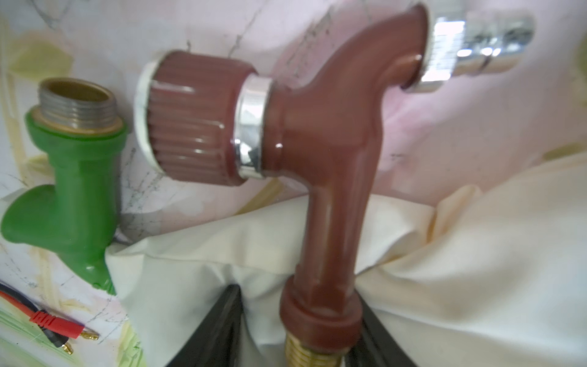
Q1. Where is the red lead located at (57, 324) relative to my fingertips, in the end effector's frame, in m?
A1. Measured from the fingertips in the gripper's own frame, the red lead located at (57, 324) lies 0.179 m to the left, 0.078 m down and 0.032 m forward.

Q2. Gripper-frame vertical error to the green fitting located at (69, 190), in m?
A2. The TCP, moving up or down in the gripper's frame to center on the green fitting located at (69, 190), needs to go 0.046 m up.

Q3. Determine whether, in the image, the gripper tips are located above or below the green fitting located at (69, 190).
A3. In the image, the gripper tips are below the green fitting located at (69, 190).

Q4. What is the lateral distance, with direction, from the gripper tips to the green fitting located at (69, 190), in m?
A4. The left/right displacement of the green fitting located at (69, 190) relative to the tool tip is 0.091 m to the left.

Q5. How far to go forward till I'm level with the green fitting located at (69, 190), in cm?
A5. The approach depth from the fingertips to the green fitting located at (69, 190) is about 1.1 cm.

